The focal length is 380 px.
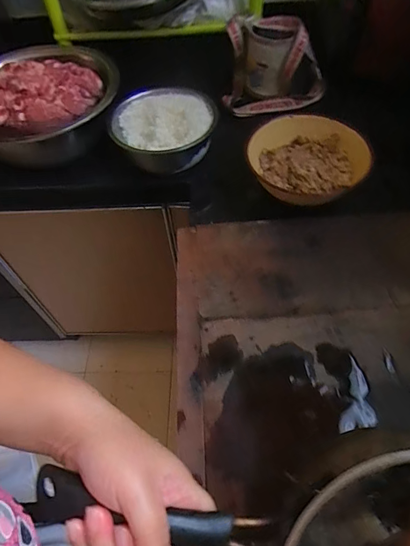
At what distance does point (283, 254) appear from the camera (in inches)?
20.58

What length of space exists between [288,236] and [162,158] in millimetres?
249

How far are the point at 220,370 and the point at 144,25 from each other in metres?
0.667

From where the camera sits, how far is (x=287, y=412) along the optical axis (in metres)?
0.410

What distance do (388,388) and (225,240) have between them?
277 millimetres

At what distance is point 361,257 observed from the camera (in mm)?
516

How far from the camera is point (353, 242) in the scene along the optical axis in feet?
1.743

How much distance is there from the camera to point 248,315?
475 millimetres

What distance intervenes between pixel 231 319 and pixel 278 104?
19.28 inches

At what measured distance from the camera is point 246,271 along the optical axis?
1.667ft

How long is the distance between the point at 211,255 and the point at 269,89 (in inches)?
16.86

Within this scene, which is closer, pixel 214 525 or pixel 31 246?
pixel 214 525

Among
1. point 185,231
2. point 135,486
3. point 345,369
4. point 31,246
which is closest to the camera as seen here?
point 135,486

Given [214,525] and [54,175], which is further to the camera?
[54,175]

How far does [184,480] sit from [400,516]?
0.626ft

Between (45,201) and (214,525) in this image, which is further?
(45,201)

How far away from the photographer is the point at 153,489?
231mm

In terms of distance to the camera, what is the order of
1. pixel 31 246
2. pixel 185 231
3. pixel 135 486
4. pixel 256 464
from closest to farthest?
1. pixel 135 486
2. pixel 256 464
3. pixel 185 231
4. pixel 31 246

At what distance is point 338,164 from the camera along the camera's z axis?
1.929ft

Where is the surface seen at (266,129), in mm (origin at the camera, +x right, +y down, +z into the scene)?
(98, -227, 594)

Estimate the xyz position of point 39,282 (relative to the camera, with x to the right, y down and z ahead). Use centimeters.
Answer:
(-45.7, 2.7, 104.1)

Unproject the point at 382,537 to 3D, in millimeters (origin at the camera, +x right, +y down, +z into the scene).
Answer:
(153, 227, 323)

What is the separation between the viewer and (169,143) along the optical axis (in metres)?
0.634
